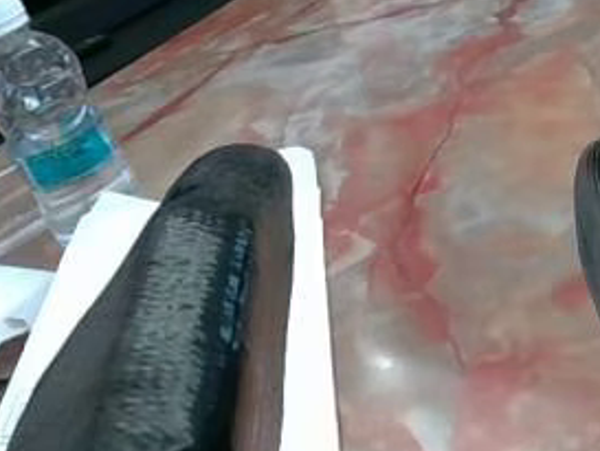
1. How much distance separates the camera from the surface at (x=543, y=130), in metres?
0.423
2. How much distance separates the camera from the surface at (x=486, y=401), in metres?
0.282
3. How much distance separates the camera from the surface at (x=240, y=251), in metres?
0.069
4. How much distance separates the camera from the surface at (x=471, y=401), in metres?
0.284
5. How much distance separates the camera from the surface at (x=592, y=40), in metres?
0.498
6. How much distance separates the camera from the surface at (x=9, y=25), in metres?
0.434
